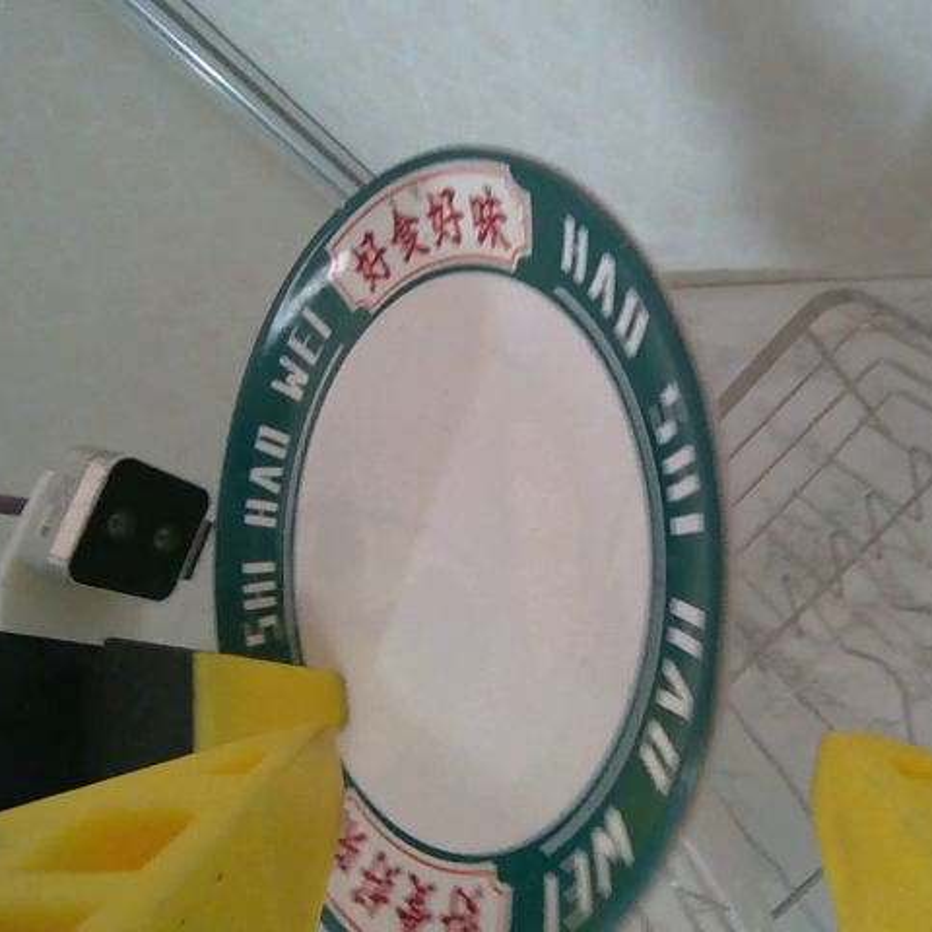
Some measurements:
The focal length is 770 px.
Looking down from my wrist, is the plate at pixel (470, 484) off to my left? (Y/N) Y.
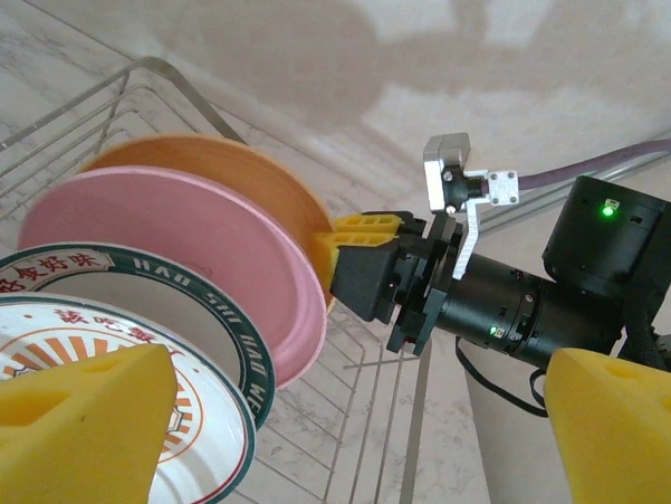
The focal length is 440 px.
Looking down from my wrist, is the pink plate at pixel (172, 214) off to my left? (Y/N) Y.
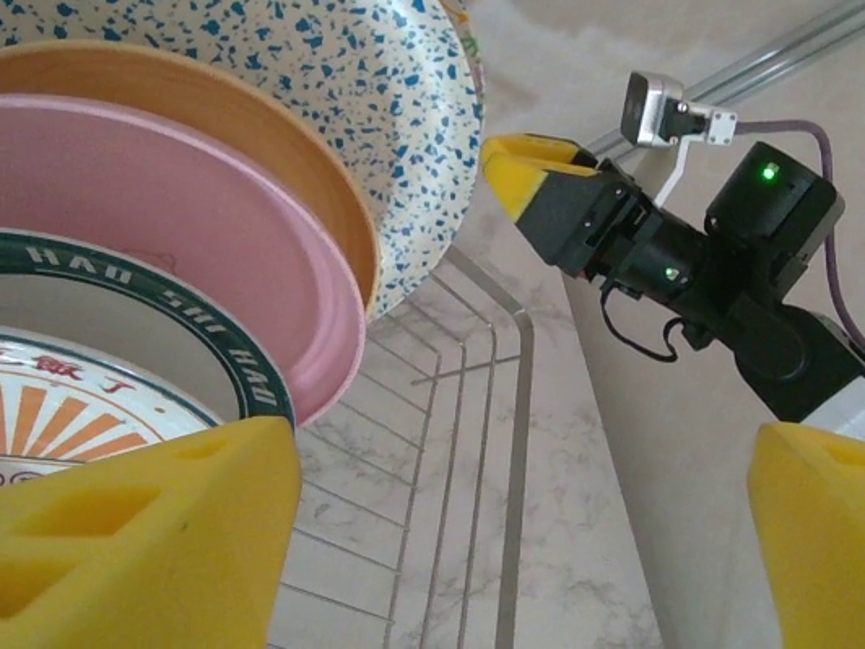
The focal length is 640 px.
Looking down from my wrist, is the pink plate at pixel (117, 178) off to my left? (Y/N) Y.
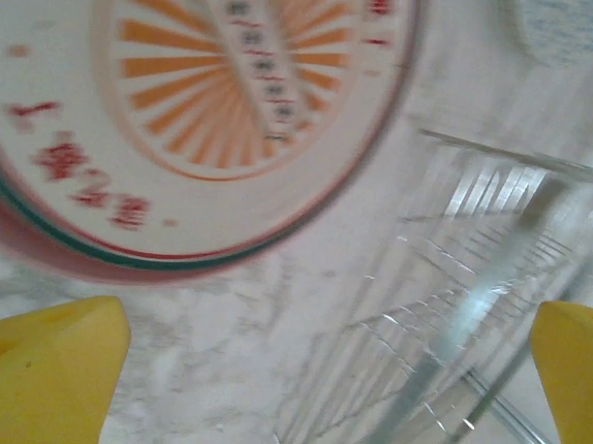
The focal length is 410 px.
Looking down from my wrist, is the speckled plate at pixel (570, 0) off to my left? (Y/N) N.
